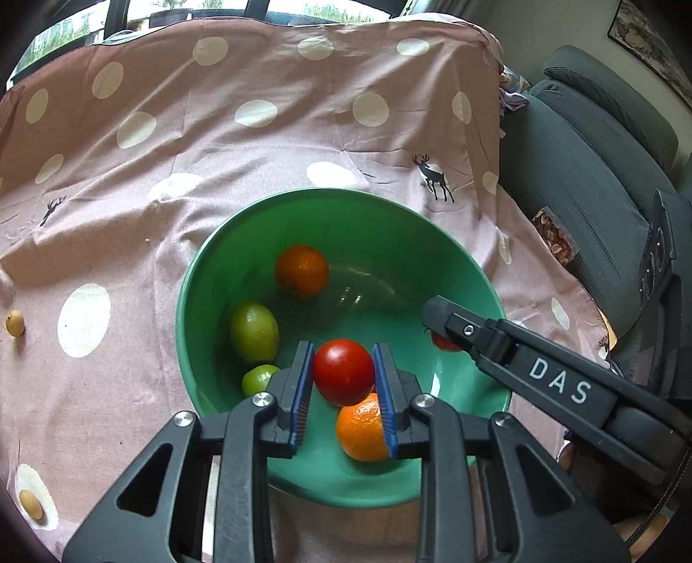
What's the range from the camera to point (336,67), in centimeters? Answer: 37.5cm
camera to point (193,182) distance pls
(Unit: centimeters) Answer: 25.3cm
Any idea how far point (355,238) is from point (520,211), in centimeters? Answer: 45.9cm
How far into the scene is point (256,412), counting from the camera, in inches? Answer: 2.8in
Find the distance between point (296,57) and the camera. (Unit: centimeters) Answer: 34.9cm
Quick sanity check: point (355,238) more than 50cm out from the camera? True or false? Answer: False
